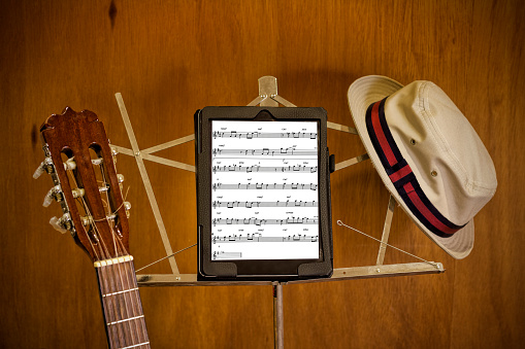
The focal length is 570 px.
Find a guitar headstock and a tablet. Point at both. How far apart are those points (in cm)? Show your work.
Guitar headstock: at (85, 183), depth ≈ 74.0 cm
Tablet: at (263, 194), depth ≈ 78.1 cm
Offset in the image plane ≈ 23.0 cm
Depth offset = 78.1 - 74.0 = 4.1 cm
Distance = √(offset in the image plane² + depth offset²) = √(23.0² + 4.1²) = 23.4 cm
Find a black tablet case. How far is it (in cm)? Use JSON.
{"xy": [205, 198], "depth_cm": 77.3}
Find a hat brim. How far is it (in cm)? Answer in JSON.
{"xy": [358, 112], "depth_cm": 86.4}
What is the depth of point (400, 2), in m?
1.002
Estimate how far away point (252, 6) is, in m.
0.983
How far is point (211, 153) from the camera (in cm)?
77.8
